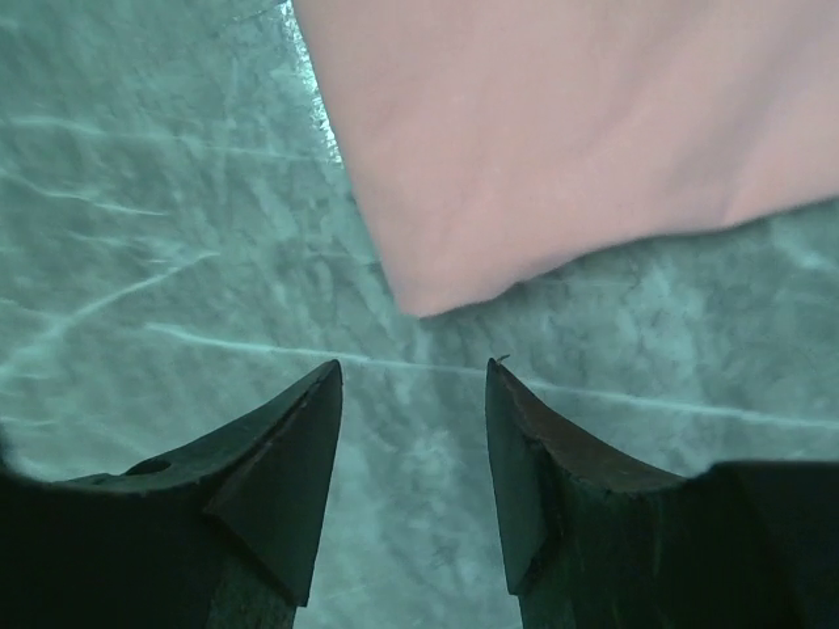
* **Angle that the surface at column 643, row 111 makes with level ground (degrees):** 6
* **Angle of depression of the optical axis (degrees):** 72
